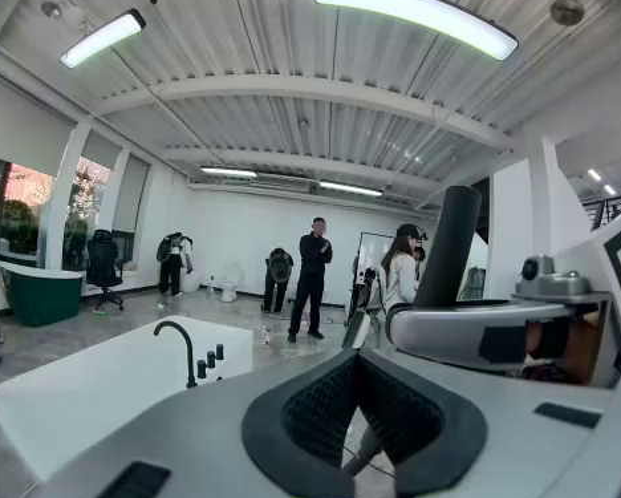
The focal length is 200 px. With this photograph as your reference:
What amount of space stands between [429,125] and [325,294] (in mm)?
3913

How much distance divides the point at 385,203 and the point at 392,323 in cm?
489.3

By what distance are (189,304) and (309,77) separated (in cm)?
403.6

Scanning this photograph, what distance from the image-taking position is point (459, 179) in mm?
2402

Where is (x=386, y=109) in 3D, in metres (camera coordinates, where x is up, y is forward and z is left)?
(1.351, 1.589, -0.672)

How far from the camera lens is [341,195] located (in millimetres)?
4754

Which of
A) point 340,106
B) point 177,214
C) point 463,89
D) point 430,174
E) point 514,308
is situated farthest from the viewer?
point 177,214

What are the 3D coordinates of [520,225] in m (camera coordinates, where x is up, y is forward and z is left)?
(0.304, 1.518, -2.397)

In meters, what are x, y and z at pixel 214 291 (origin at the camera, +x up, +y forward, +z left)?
(-1.035, 4.861, 2.420)

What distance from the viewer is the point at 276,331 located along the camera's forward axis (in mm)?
3013

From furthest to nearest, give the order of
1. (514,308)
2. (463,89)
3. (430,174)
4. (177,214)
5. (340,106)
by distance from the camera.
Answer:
(177,214) > (430,174) > (340,106) > (463,89) > (514,308)

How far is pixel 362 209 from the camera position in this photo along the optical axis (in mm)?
4599

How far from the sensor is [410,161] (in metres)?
2.730

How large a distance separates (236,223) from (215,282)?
1513 millimetres

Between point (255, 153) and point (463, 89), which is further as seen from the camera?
point (255, 153)

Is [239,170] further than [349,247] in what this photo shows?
No

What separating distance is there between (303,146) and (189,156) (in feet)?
7.449

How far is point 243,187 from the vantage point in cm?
456.4

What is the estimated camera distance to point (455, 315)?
0.087 meters

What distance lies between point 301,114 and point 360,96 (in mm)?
930

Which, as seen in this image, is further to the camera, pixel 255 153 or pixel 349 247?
pixel 349 247

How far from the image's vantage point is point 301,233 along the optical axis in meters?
4.718

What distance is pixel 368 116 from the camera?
6.625 ft
